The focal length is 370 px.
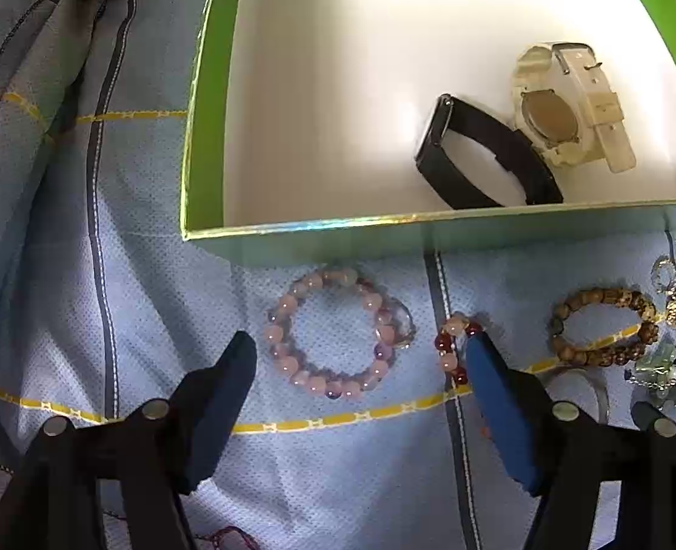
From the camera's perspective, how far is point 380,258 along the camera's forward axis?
16.3cm

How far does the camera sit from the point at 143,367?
15.5 cm

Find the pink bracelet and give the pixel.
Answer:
[334, 340]

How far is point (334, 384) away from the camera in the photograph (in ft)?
0.524

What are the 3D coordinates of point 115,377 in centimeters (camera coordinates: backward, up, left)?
(-15.4, -5.2, 10.9)

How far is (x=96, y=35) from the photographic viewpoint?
0.575 feet

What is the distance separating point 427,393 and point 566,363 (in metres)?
0.075

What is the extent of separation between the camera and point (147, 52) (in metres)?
0.175

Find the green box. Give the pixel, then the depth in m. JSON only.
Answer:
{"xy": [213, 98], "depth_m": 0.118}

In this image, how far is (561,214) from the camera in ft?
0.331

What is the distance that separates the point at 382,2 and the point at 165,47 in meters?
0.137

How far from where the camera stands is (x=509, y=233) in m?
0.126

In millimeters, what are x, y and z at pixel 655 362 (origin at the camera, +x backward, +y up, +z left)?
(-156, -58, -185)

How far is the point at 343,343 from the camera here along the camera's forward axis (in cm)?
16.2

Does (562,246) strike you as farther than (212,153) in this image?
Yes

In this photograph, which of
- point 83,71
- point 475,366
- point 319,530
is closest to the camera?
point 475,366

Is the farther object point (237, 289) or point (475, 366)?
point (237, 289)

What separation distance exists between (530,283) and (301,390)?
119 mm

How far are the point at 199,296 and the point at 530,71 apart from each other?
0.201 m
